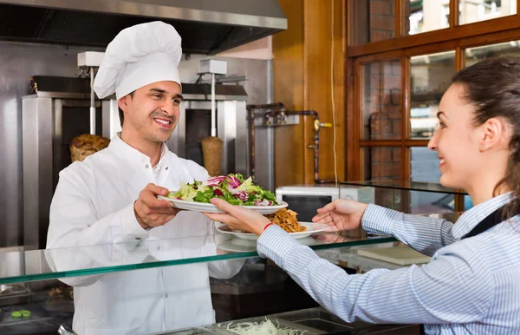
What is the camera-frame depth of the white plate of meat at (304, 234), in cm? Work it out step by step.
Edges: (216, 230), (328, 229)
Real size parallel to the image plane ≈ 25.2 cm
Apparent size = √((328 − 216)² + (230 − 229)²) = 112 px
Focal length ≈ 610 px
Distance = focal length × real size ÷ apparent size = 610 × 25.2 ÷ 112 = 137.2 cm
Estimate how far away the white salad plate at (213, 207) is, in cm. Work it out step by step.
Edges: (158, 198), (287, 204)
Real size parallel to the image plane ≈ 28.7 cm
Apparent size = √((287 − 158)² + (204 − 198)²) = 129 px
Distance = focal length × real size ÷ apparent size = 610 × 28.7 ÷ 129 = 135.7 cm
